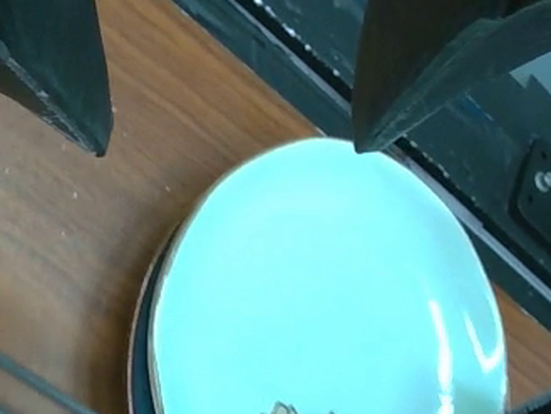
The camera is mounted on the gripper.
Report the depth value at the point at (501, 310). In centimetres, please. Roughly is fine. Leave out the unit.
42
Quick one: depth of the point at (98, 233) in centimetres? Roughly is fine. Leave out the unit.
28
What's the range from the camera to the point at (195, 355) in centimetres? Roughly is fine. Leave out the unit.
27
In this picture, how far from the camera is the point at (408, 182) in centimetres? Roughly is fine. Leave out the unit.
34
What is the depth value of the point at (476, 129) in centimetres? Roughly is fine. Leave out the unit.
44
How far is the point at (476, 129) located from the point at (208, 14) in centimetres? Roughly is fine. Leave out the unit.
20
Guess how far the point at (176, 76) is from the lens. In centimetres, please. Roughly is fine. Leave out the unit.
33
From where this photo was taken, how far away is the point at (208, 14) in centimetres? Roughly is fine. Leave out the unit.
35
